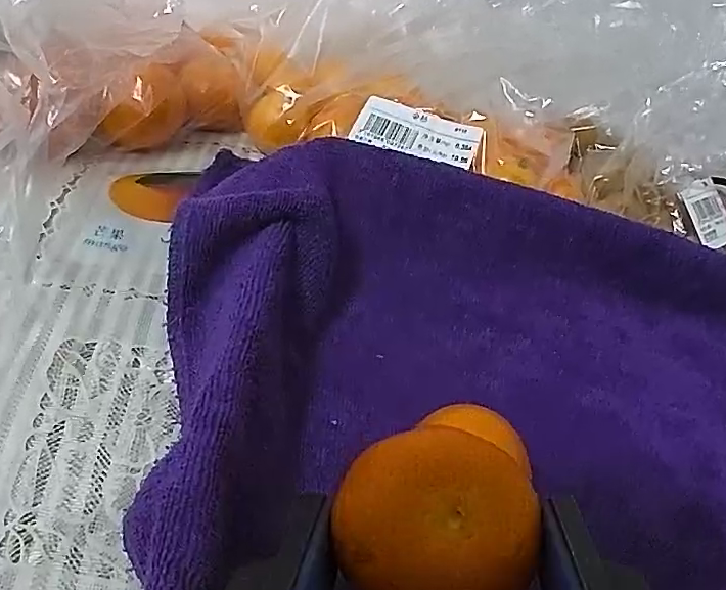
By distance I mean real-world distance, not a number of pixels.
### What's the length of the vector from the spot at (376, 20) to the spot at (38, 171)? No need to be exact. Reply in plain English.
My estimate is 18 cm.

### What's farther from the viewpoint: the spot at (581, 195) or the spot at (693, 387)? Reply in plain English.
It's the spot at (581, 195).

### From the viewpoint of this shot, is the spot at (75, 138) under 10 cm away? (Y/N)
N

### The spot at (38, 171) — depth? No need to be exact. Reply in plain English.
It's 21 cm away.

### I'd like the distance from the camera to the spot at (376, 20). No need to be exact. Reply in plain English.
It's roughly 29 cm from the lens.

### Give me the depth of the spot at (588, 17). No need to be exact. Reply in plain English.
Roughly 31 cm.

